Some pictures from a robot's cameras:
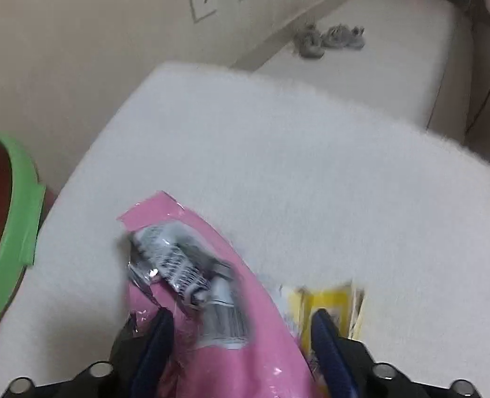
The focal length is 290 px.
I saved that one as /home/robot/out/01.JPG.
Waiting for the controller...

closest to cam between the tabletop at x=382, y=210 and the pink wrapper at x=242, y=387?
pink wrapper
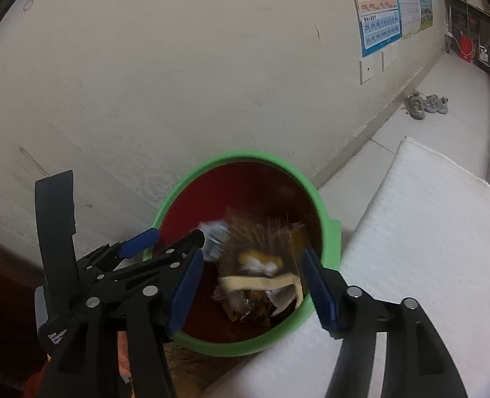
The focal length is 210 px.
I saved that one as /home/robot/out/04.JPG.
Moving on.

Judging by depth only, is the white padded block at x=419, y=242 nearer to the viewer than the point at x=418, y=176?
Yes.
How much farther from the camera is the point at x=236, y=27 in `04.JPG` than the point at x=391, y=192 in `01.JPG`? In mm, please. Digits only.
79
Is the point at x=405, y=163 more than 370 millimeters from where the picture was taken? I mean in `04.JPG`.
No.
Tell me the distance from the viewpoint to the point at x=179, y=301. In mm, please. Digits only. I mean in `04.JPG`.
75
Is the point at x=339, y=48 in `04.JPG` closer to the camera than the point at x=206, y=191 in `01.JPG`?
No.
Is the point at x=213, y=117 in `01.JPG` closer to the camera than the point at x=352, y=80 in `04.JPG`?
Yes.
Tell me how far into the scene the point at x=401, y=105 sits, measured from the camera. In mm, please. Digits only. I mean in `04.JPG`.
756
